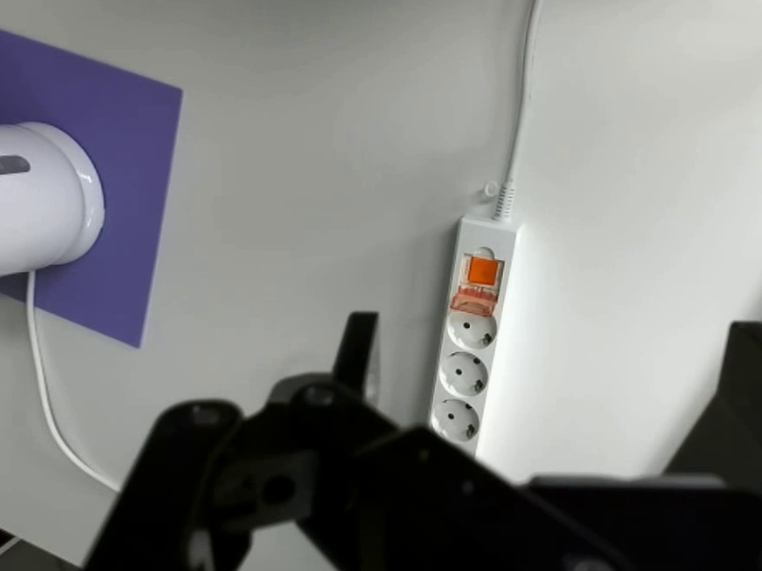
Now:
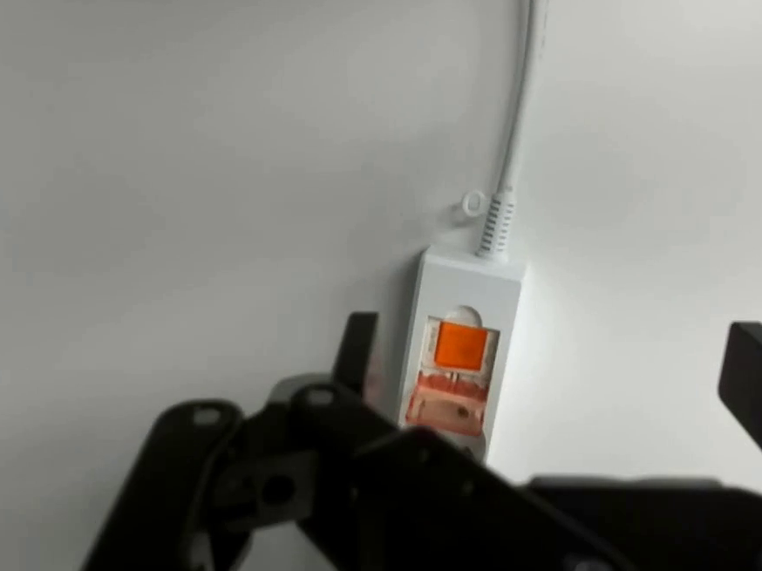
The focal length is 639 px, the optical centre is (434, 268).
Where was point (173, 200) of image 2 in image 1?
[312, 189]
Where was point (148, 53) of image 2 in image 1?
[300, 102]
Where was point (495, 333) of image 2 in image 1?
[502, 262]
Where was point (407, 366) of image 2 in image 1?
[452, 284]
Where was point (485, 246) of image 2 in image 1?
[497, 213]
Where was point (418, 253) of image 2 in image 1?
[458, 218]
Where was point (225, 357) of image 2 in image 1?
[342, 284]
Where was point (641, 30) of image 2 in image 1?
[587, 86]
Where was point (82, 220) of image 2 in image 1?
[258, 201]
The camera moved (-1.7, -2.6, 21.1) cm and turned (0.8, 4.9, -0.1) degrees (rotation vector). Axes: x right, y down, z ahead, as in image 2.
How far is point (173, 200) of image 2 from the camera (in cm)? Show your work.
Same point in image 1: (312, 189)
Lens distortion: small
Corrected for the turn = (312, 189) rotated by (-0.8, -4.9, 0.1) degrees = (255, 196)
Parallax in x = 255 - 173 = 82 px
Pixels from centre = 255 - 434 = -179 px
Depth = (focal length * move right - pixels from centre * move ahead) / parallax = (639 * (-1.7) - (-179) * 21.1) / 82 = (-1086.3 - (-3776.9)) / 82 = 2690.6 / 82 = 32.8 cm
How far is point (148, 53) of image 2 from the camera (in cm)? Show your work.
Same point in image 1: (300, 102)
Lens distortion: small
Corrected for the turn = (300, 102) rotated by (-0.8, -4.9, 0.1) degrees = (243, 108)
Parallax in x = 243 - 148 = 95 px
Pixels from centre = 243 - 434 = -191 px
Depth = (focal length * move right - pixels from centre * move ahead) / parallax = (639 * (-1.7) - (-191) * 21.1) / 95 = (-1086.3 - (-4030.1)) / 95 = 2943.8 / 95 = 31.0 cm
